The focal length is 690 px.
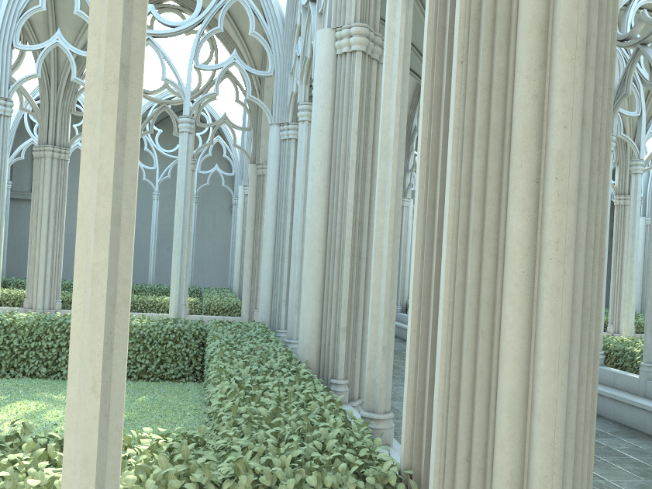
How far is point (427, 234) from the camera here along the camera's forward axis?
3.14 metres

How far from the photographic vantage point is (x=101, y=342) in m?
2.45

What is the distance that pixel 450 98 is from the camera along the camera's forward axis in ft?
10.3

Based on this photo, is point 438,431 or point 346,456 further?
point 346,456

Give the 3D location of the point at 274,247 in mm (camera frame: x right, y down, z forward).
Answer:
(-817, 45, 11001)

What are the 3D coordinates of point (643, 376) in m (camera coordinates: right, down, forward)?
(4.19, 1.74, 8.97)

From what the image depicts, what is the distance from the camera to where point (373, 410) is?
16.1 ft

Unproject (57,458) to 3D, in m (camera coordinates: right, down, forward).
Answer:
(-1.18, 0.94, 3.01)

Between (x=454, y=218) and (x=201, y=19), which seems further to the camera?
(x=201, y=19)

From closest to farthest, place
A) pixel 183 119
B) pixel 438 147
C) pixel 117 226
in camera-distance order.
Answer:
1. pixel 117 226
2. pixel 438 147
3. pixel 183 119

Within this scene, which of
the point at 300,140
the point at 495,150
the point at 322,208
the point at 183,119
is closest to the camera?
the point at 495,150

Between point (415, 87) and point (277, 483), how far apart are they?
17.9 metres

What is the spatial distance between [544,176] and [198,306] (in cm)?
1372

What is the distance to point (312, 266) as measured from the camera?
6.46m

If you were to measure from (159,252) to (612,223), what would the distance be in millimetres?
20086

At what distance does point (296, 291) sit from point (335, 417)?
515cm

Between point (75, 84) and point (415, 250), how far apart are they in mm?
13703

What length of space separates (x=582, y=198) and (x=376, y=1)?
4657 mm

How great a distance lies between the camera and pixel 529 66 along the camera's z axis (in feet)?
8.61

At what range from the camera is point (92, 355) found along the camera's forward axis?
2.44 metres

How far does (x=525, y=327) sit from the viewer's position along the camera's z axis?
102 inches

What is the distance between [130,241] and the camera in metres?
2.54

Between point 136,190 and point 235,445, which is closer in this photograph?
point 136,190
